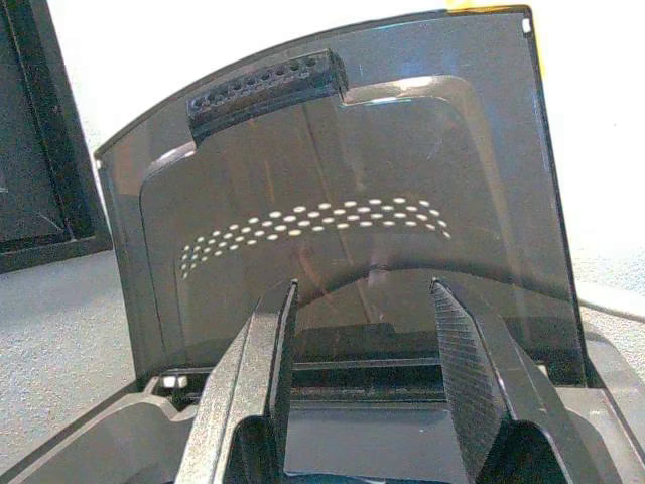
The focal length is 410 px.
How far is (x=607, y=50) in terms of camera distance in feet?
1.40

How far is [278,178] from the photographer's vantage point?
1.198 feet

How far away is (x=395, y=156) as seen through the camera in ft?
1.06

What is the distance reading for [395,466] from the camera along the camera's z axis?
0.33m

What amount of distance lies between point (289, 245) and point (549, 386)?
0.31 m

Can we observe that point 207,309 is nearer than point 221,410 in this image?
No

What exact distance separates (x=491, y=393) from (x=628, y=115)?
19.27 inches

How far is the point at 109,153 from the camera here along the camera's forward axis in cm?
43.3

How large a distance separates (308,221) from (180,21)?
390mm

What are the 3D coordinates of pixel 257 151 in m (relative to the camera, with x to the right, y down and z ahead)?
(-0.059, -0.076, 0.366)

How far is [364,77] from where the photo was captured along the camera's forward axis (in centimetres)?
31.9

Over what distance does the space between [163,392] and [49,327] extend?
8.72 inches

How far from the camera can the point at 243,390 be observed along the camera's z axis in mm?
70

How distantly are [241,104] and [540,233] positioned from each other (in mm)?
266

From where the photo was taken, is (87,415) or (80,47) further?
(80,47)

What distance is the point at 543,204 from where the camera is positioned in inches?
11.16

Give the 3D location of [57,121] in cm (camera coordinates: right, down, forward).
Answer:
(-36.9, -15.9, 56.4)

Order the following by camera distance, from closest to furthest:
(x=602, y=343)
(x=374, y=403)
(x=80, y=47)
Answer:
(x=602, y=343) < (x=374, y=403) < (x=80, y=47)

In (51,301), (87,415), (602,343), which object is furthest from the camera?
(51,301)

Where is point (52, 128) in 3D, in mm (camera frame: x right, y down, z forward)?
(-375, -149, 562)

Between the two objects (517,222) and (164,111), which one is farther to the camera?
(164,111)

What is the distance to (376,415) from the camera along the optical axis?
333 millimetres

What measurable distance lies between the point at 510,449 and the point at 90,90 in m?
0.71
